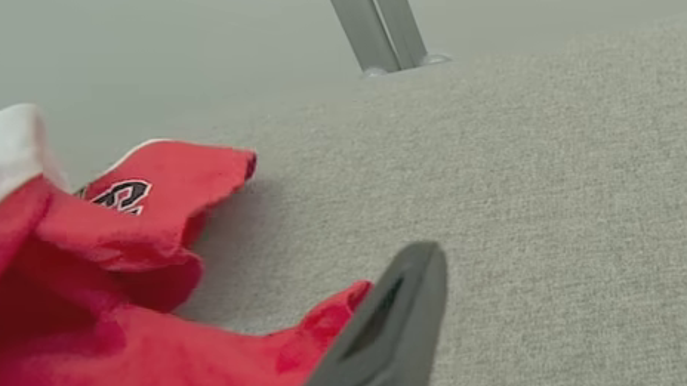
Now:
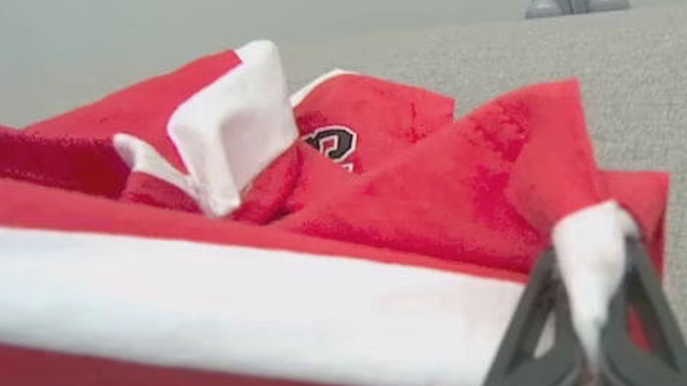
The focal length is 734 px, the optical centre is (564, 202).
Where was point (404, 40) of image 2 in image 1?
[224, 113]
